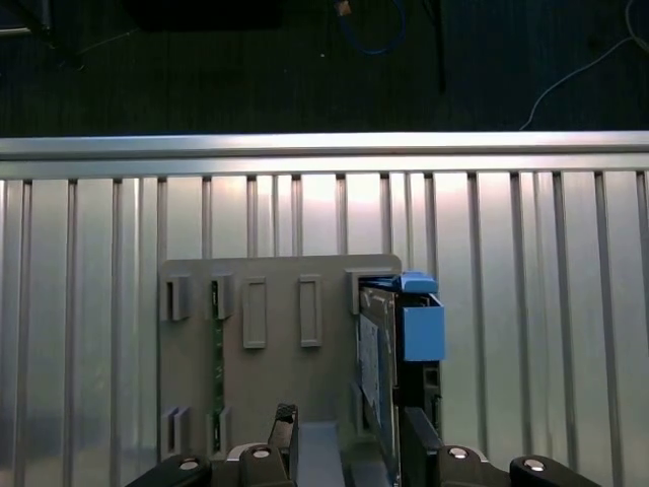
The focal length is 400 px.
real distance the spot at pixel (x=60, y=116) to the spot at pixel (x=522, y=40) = 1.43 m
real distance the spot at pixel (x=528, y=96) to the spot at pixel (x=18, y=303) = 1.36 m
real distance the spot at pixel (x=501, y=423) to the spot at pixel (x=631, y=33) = 1.48 m
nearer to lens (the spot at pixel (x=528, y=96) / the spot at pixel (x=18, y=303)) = The spot at pixel (x=18, y=303)
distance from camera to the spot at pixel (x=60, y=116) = 1.18 m
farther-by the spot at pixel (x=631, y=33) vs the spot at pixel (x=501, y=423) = 0.91 m
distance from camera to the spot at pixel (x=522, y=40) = 1.24 m
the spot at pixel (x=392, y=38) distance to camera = 1.22 m
